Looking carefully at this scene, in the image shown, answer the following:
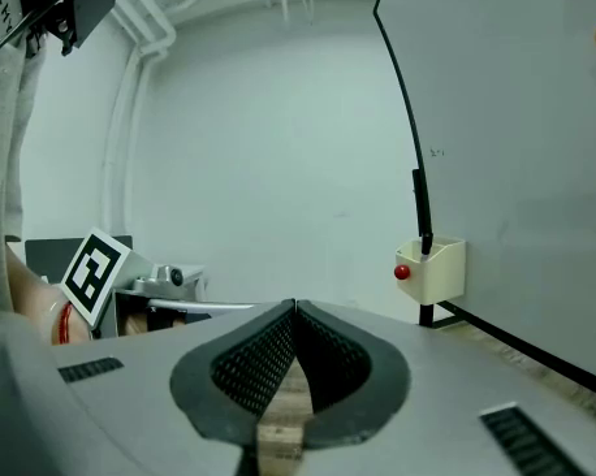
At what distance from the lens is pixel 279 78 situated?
55.40 inches

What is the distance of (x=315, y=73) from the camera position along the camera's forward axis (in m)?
1.380

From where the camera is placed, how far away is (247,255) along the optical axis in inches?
63.58

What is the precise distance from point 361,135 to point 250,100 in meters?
1.034

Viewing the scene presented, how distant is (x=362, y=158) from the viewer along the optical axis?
145.3 centimetres

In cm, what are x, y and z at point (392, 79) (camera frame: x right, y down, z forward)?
(89.3, -140.7, 133.7)

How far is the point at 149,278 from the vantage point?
5.95 inches

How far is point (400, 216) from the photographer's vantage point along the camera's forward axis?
4.892 feet

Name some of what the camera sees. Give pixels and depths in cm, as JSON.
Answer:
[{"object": "box", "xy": [435, 269], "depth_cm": 32.4}]

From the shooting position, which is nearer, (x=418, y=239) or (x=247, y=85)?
(x=418, y=239)

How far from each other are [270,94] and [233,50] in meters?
0.764

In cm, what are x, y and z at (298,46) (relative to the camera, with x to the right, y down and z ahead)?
(1.7, -183.7, 134.9)

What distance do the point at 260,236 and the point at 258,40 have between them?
1.982 m

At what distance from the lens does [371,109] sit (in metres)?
1.394

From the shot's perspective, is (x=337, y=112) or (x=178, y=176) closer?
(x=337, y=112)

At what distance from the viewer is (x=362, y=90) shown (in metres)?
1.374

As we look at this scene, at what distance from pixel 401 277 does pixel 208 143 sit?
69.92 inches
